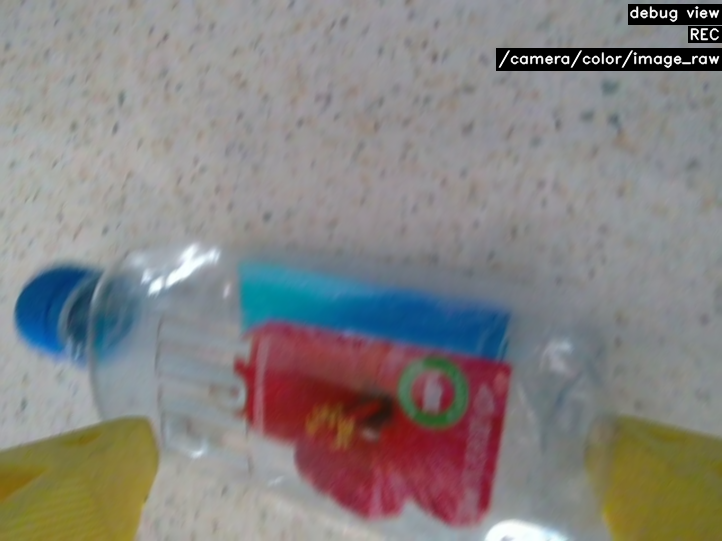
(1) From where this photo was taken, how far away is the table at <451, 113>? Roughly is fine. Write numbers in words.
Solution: thirteen centimetres
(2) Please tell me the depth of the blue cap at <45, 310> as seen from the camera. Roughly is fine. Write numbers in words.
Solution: thirteen centimetres
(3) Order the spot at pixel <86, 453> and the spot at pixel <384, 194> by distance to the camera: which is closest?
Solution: the spot at pixel <86, 453>
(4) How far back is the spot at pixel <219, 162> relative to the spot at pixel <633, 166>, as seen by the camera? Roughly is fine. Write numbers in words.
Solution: four centimetres
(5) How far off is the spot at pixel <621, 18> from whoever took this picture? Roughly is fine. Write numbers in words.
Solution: twelve centimetres
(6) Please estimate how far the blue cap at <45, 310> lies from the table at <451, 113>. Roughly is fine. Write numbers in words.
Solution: fourteen centimetres
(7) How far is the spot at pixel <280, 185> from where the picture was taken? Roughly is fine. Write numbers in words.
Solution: fifteen centimetres
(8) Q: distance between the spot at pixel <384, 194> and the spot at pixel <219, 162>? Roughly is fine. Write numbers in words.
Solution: six centimetres
